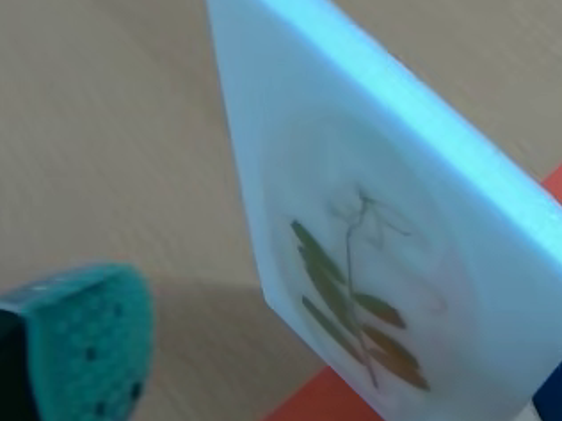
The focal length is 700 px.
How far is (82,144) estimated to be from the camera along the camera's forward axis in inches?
7.96

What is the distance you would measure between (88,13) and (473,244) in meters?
0.178

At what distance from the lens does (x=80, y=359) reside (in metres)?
0.120

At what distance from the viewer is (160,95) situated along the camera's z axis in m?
0.209

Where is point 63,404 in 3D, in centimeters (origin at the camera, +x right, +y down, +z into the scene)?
(-3.5, 3.2, 11.7)

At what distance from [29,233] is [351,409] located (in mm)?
94

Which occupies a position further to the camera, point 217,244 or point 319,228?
point 217,244

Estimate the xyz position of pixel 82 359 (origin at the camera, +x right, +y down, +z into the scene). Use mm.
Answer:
(-32, 25, 120)

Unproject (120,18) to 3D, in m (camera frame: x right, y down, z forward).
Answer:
(-0.047, -0.057, 0.225)

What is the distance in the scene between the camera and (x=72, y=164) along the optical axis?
0.199 metres

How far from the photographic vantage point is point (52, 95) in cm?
21.2

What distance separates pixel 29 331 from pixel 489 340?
68 millimetres

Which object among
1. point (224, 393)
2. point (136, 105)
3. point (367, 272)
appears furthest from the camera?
point (136, 105)

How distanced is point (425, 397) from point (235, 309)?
0.202 ft

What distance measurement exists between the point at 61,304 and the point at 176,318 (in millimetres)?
60

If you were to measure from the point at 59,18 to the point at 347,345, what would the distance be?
14.3cm

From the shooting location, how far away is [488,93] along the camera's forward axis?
201 mm

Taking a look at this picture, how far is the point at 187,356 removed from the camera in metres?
0.169

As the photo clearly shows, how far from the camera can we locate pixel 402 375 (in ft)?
0.421

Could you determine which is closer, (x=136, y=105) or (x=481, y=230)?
(x=481, y=230)

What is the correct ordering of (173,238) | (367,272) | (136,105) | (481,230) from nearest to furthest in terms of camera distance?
(481,230) < (367,272) < (173,238) < (136,105)

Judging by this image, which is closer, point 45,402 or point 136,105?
point 45,402

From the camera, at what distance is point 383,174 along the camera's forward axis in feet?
0.286
